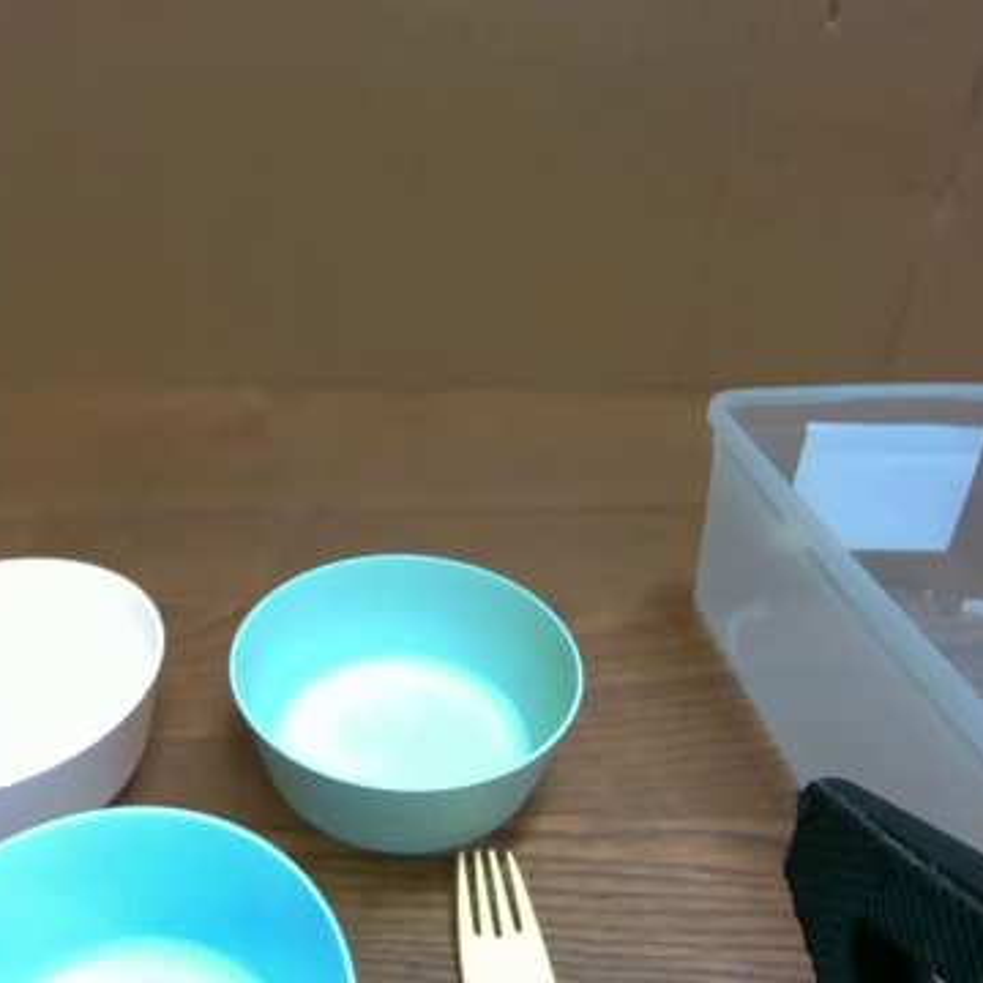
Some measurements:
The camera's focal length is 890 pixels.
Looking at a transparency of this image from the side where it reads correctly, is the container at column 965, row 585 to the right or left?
right
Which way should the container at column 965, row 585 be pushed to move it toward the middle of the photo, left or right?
left
